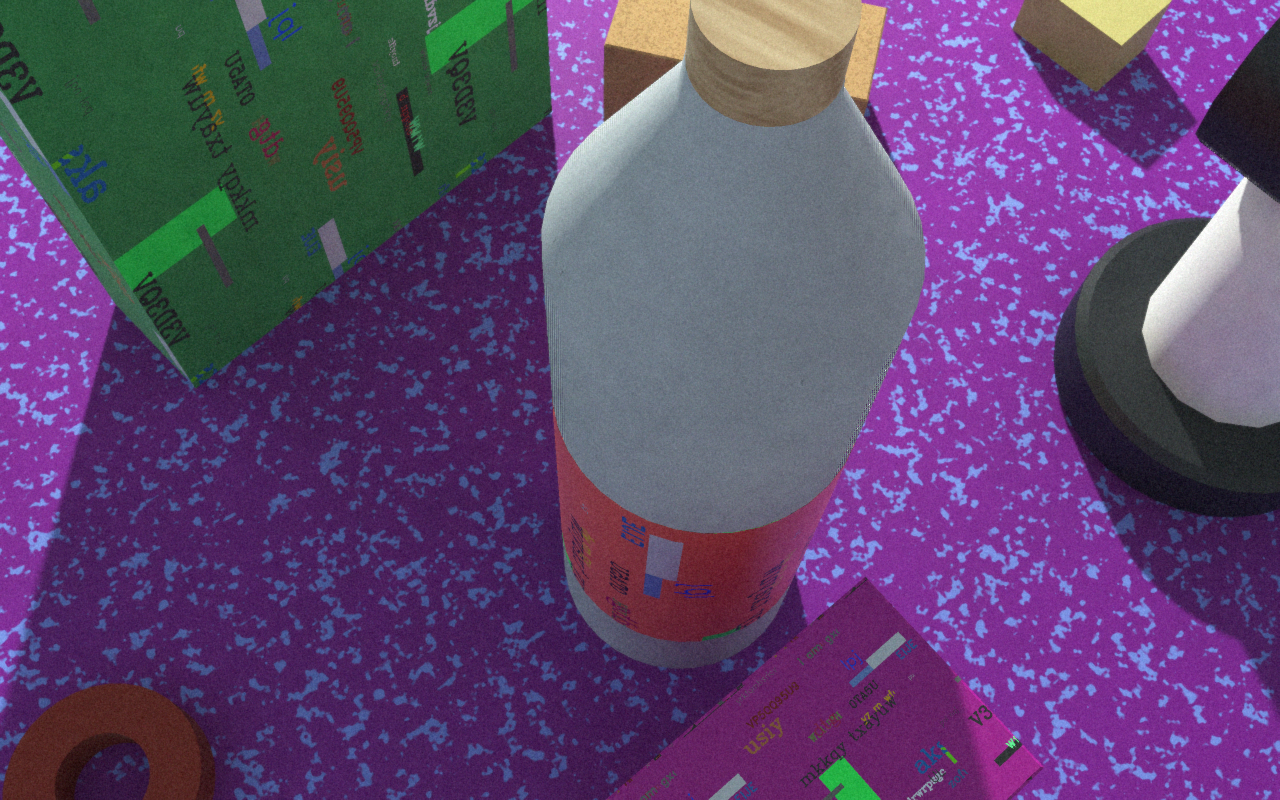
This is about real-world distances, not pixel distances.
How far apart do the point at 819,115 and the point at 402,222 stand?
1.162ft

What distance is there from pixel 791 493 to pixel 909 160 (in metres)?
0.299

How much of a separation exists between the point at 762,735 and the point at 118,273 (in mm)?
282

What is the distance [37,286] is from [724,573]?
1.113 feet

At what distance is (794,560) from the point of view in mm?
417

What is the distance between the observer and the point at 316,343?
1.790 ft

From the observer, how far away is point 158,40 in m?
0.391

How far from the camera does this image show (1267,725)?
491 mm

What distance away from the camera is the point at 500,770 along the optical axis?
0.476 m

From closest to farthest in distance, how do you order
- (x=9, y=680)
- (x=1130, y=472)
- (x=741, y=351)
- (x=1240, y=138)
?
(x=741, y=351) → (x=1240, y=138) → (x=9, y=680) → (x=1130, y=472)

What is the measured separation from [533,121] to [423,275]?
0.295 ft

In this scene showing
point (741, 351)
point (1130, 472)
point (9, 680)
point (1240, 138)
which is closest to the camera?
point (741, 351)

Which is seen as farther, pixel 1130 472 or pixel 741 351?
pixel 1130 472

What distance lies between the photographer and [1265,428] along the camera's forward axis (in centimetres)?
50.3

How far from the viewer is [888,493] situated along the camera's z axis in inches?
20.67

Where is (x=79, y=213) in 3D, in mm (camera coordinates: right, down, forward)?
(-180, -60, 422)

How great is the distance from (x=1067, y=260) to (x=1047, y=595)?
15.4 cm

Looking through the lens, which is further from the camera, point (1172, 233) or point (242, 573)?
point (1172, 233)

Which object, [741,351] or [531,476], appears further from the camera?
[531,476]

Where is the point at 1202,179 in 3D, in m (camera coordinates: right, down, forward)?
(0.254, -0.100, 0.593)

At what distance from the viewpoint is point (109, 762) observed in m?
0.473

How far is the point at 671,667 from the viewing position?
49.2 centimetres

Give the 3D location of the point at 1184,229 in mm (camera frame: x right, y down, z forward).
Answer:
(224, -70, 540)
